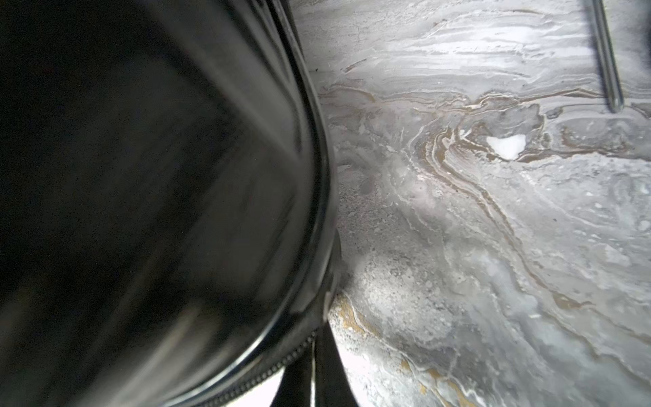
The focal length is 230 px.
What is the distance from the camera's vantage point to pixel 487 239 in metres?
0.142

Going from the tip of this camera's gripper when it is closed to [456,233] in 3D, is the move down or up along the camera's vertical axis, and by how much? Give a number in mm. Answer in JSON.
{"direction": "up", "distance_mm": 31}

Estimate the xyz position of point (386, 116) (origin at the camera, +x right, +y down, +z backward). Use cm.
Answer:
(5.8, -6.8, -19.6)

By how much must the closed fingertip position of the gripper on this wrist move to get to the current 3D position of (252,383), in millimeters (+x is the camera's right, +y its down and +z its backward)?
(-23, 6, 19)

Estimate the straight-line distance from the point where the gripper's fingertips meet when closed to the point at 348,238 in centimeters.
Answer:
8.5

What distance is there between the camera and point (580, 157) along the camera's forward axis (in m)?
0.139

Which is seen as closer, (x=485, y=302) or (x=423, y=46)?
(x=485, y=302)

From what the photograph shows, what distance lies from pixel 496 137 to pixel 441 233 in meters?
0.075

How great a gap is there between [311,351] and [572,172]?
0.180 m

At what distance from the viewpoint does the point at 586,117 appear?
145 millimetres

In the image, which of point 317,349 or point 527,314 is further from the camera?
point 527,314

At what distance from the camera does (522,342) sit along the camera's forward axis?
122mm

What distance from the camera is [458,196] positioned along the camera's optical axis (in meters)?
0.156

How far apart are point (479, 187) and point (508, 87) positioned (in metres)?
0.077

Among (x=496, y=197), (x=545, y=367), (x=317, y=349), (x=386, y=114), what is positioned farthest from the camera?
(x=386, y=114)

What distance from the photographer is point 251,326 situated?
0.073 meters

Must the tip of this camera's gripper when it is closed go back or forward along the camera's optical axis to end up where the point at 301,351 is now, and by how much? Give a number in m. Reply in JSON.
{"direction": "back", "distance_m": 0.024}

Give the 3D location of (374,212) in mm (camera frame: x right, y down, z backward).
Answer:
(42, 8, -173)

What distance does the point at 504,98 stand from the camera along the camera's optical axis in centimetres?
16.6

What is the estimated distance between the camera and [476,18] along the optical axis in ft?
0.643

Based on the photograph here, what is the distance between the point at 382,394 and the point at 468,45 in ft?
0.823

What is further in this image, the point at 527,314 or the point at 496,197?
the point at 496,197

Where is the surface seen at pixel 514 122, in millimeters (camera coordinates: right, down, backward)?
(137, -51, -158)

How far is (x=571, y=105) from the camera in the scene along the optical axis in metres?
0.149

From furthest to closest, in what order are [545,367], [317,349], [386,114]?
[386,114]
[545,367]
[317,349]

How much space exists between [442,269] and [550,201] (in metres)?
0.074

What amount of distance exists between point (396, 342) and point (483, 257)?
93 mm
